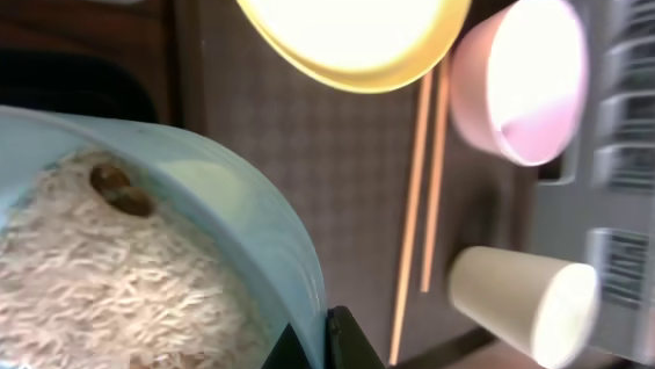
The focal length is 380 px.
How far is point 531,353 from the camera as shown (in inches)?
9.75

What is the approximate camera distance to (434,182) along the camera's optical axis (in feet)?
0.97

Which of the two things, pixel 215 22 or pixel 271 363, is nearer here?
pixel 271 363

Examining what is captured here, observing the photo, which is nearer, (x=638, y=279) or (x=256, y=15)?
(x=256, y=15)

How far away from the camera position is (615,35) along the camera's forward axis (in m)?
0.30

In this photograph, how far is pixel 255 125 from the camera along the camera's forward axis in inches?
8.42

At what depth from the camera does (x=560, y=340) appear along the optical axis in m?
0.26

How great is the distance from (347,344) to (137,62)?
17.0cm

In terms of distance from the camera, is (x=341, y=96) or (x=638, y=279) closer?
(x=341, y=96)

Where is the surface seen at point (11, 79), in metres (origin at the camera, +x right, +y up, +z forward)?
(-0.134, 0.044, 0.155)

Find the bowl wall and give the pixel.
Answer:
(234, 215)

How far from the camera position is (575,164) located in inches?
13.05

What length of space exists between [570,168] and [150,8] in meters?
0.34

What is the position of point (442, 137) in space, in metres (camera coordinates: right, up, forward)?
(0.089, 0.036, 0.294)

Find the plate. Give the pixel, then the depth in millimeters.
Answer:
(349, 29), 239 millimeters

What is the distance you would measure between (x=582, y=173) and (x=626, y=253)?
2.85 inches

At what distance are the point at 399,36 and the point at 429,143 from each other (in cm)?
8.0

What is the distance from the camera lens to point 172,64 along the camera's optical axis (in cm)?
18.7

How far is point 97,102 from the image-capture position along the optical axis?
17.2 centimetres
